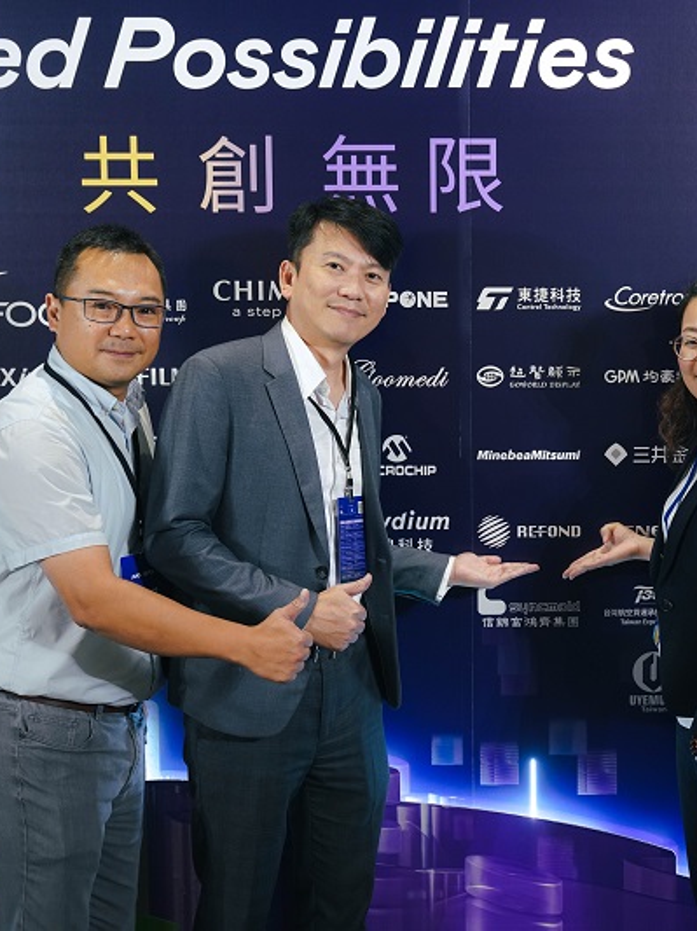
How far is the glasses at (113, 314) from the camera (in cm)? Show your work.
Opposite edges: (60, 300), (166, 310)
Actual span ≈ 15.9 cm
Apparent span = √((166 − 60)² + (310 − 300)²) = 106 px
Focal length ≈ 1510 px
Distance = focal length × actual span / apparent span = 1510 × 15.9 / 106 = 226.5 cm
